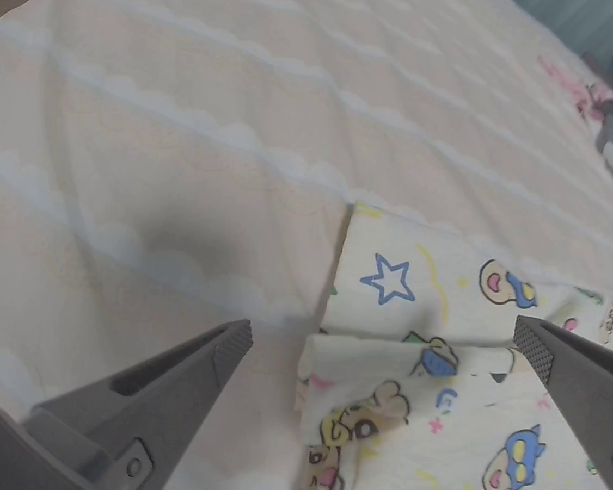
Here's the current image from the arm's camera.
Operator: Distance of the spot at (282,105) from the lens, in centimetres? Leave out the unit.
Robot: 16.8
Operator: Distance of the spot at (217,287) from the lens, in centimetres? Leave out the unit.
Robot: 12.9
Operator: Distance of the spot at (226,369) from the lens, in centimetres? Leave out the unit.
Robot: 9.4
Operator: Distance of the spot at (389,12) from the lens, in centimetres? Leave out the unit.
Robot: 25.3
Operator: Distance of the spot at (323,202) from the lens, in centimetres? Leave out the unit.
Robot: 15.4
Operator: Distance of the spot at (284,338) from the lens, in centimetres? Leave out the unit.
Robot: 12.8
